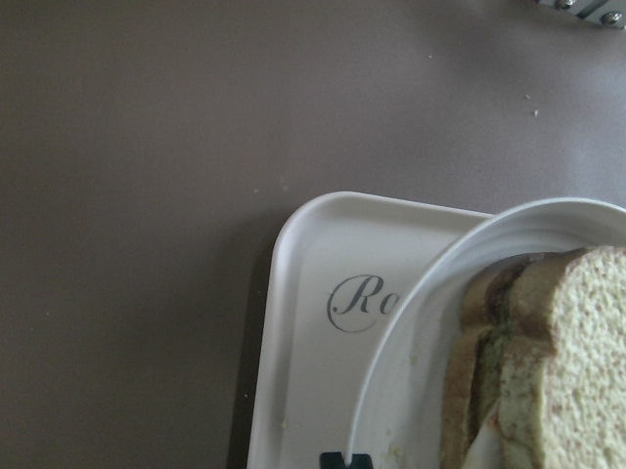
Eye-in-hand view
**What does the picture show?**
A sandwich in a white bowl or plate resting on a white tray, on a brownish-grey surface.

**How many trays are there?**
There is one tray.

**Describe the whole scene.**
A white tray with rounded corners and dark script lettering sits on a plain brownish-grey surface. On it is a round white dish holding a sandwich made with brown-crusted bread, partly cut off at the right. Part of a metallic object shows at the top right corner, and a small dark object is at the bottom edge.

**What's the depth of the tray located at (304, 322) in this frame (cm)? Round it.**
The tray located at (304, 322) sits 20cm from the camera.

